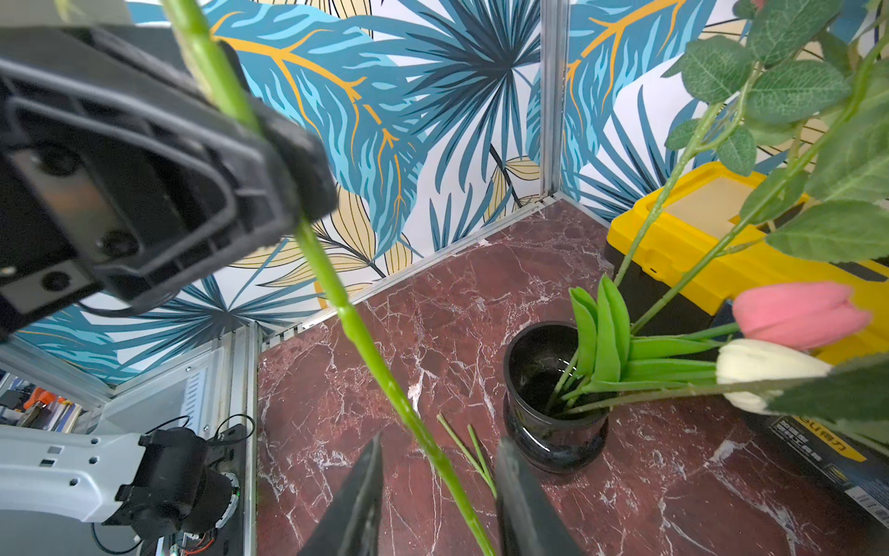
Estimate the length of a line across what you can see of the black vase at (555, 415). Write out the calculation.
Physical size ≈ 13.7 cm
Edge pixels: (522, 330), (576, 470)
Size in pixels = √((576 - 522)² + (470 - 330)²) = 150 px
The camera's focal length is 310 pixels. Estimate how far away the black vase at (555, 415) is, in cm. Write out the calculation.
Distance from the camera = focal length · physical size / size in pixels = 310 · 13.7 / 150 = 28.3 cm
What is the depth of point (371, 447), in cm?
8.9
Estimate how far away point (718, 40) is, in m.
0.198
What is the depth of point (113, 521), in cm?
31.2
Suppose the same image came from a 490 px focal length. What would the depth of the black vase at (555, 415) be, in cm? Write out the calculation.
Distance from the camera = focal length · physical size / size in pixels = 490 · 13.7 / 150 = 44.8 cm
